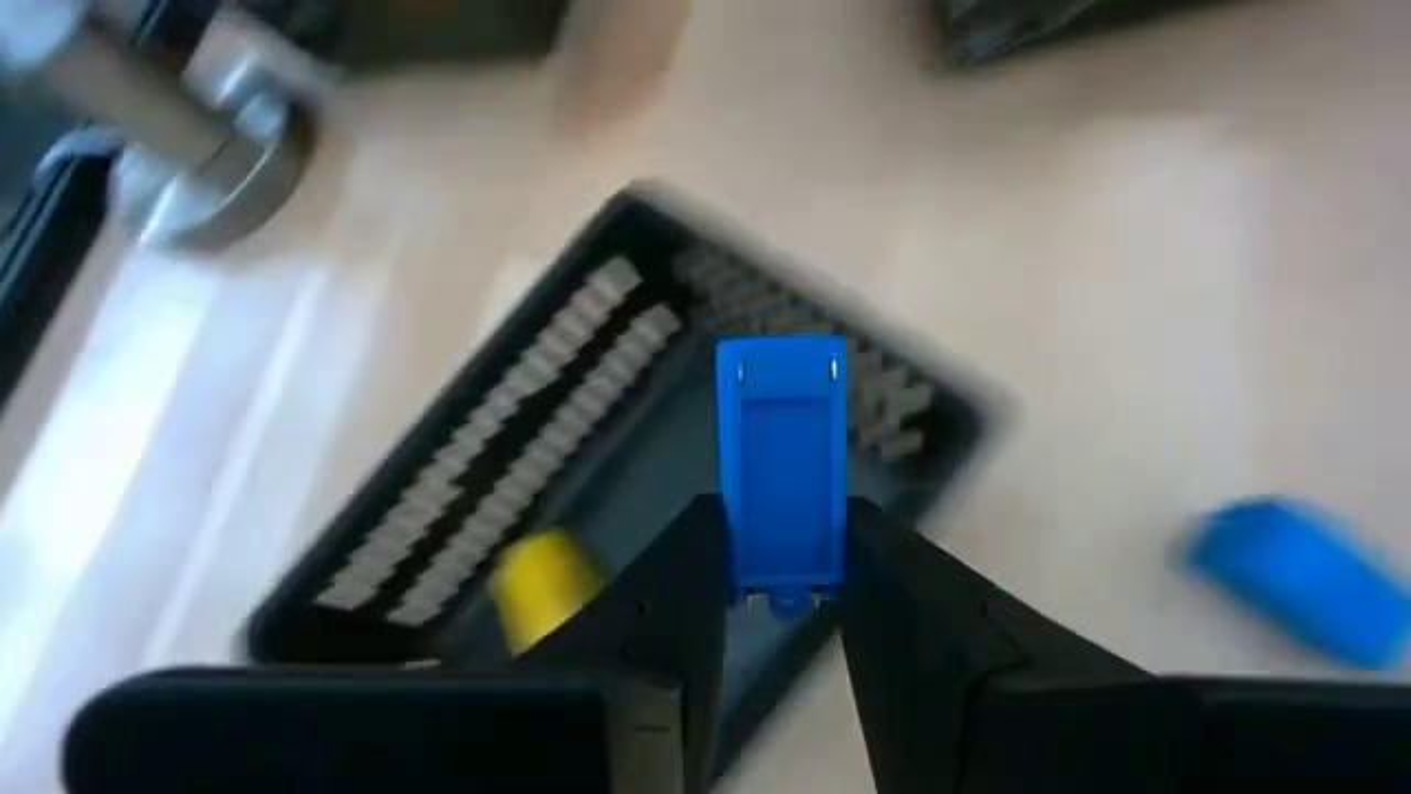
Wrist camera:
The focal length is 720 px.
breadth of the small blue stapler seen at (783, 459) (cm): 1.7
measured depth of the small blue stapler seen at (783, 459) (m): 0.094
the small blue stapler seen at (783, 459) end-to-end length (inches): 1.5
